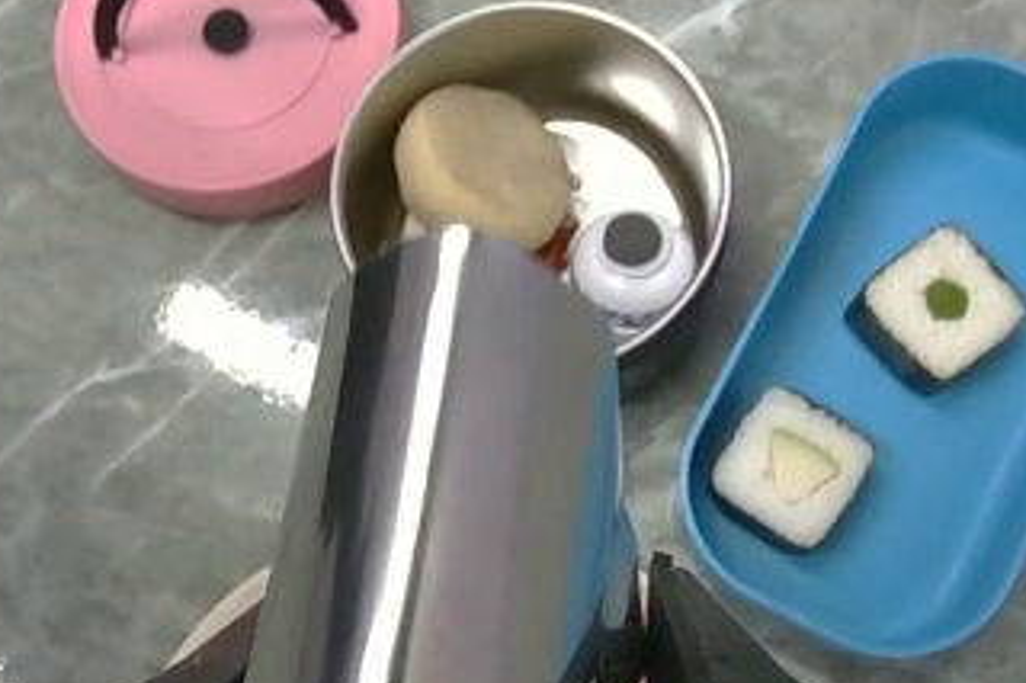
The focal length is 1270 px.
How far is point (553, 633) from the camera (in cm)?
10.9
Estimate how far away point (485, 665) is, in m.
0.103
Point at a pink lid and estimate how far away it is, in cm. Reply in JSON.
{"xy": [229, 27], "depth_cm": 43.6}
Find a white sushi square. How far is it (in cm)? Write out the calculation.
Position in the image: (790, 469)
Edges: (736, 430), (848, 505)
Size in pixels = sqrt((848 - 736)^2 + (505 - 430)^2) = 135 px
Actual size ≈ 4.0 cm
Depth = focal length * actual size / size in pixels = 1270 * 4.0 / 135 = 37.6 cm
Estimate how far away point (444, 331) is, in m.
0.109
